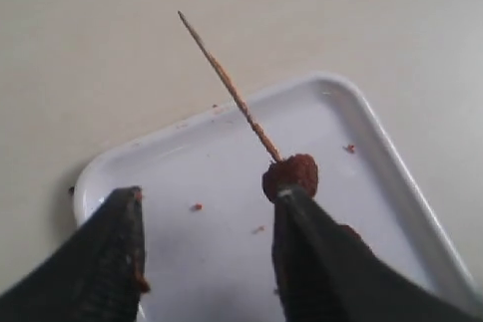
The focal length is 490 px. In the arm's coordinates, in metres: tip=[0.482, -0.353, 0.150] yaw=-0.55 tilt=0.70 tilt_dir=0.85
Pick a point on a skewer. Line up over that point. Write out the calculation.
Skewer: at (226, 82)
Spot straight below the gripper: (161, 243)
Error right in the picture ~ 0.041 m
Error up in the picture ~ 0.104 m
Picture right, in the arm's axes = (cos(yaw), sin(yaw)) = (cos(-0.55), sin(-0.55)) = (0.853, -0.523)
Picture up, in the arm's axes = (-sin(yaw), cos(yaw)) = (0.523, 0.853)
Move = error right * picture right + error up * picture up = 0.041 * (0.853, -0.523) + 0.104 * (0.523, 0.853) = (0.089, 0.067) m
New position = tip + move = (0.482, -0.353) + (0.089, 0.067) = (0.571, -0.286) m
Length of the move = sqrt(0.089**2 + 0.067**2) = 0.111 m
Lined up before moving (within 0.02 m)? 0.111 >= 0.02, so no
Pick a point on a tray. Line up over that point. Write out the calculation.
Tray: at (384, 163)
Spot straight below the gripper: (161, 243)
Error right in the picture ~ 0.143 m
Error up in the picture ~ 0.050 m
Picture right, in the arm's axes = (cos(yaw), sin(yaw)) = (cos(-0.55), sin(-0.55)) = (0.853, -0.523)
Picture up, in the arm's axes = (-sin(yaw), cos(yaw)) = (0.523, 0.853)
Move = error right * picture right + error up * picture up = 0.143 * (0.853, -0.523) + 0.050 * (0.523, 0.853) = (0.148, -0.032) m
New position = tip + move = (0.482, -0.353) + (0.148, -0.032) = (0.630, -0.385) m
Length of the move = sqrt(0.148**2 + (-0.032)**2) = 0.151 m
Lined up before moving (within 0.02 m)? 0.151 >= 0.02, so no
